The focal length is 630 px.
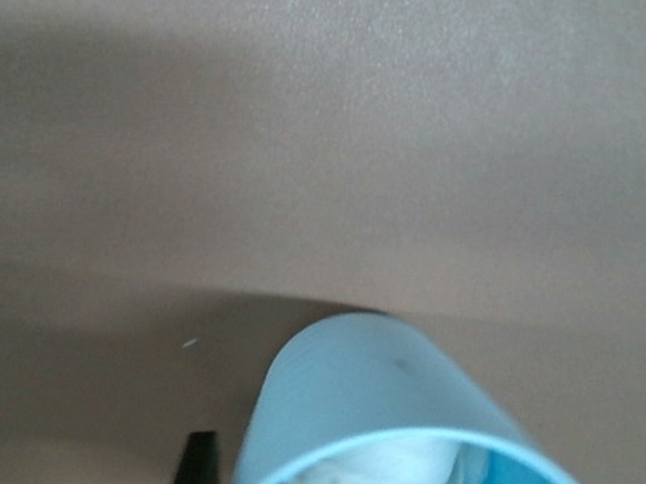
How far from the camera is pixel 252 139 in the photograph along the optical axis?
0.544ft

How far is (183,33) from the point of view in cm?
15.5

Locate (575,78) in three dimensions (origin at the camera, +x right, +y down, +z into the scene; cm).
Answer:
(6.9, -4.5, 17.6)

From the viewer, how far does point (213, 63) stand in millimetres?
159

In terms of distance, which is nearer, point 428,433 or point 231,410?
point 428,433

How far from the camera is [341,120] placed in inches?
6.63

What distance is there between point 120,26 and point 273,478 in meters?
0.112

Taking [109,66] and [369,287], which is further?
[369,287]

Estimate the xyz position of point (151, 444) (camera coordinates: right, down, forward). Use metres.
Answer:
(-0.053, 0.062, 0.187)

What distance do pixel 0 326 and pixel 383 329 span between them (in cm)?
10.7

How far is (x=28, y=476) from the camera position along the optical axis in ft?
0.604

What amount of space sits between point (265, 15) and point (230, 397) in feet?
0.359

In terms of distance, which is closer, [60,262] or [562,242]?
[60,262]

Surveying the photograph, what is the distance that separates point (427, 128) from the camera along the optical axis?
173 millimetres

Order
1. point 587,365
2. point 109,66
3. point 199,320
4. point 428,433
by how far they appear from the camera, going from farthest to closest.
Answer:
point 587,365
point 199,320
point 109,66
point 428,433

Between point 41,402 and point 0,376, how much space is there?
0.014 metres

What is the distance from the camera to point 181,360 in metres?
0.181

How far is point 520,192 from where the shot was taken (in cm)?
18.3

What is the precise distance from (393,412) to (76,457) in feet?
0.361

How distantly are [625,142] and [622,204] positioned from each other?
0.018m

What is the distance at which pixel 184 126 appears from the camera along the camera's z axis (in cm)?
16.2

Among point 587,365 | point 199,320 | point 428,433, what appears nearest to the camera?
point 428,433

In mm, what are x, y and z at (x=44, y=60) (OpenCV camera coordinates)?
(-70, -46, 151)
